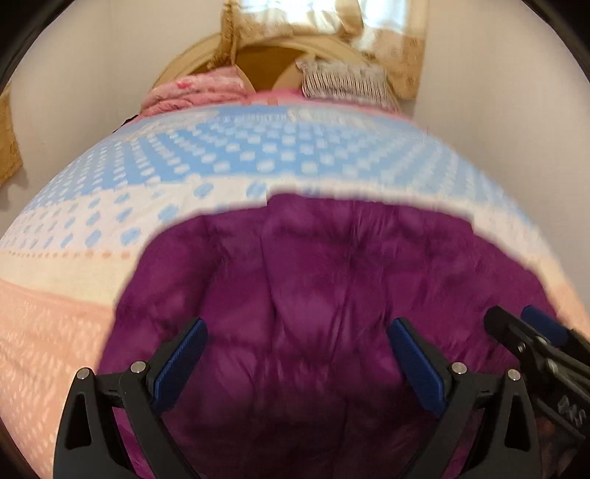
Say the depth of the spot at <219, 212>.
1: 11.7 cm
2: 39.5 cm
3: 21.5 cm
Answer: 3: 21.5 cm
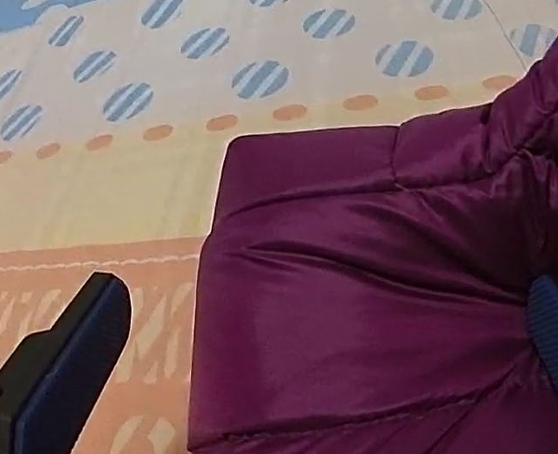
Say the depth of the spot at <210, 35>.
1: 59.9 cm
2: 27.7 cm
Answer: 2: 27.7 cm
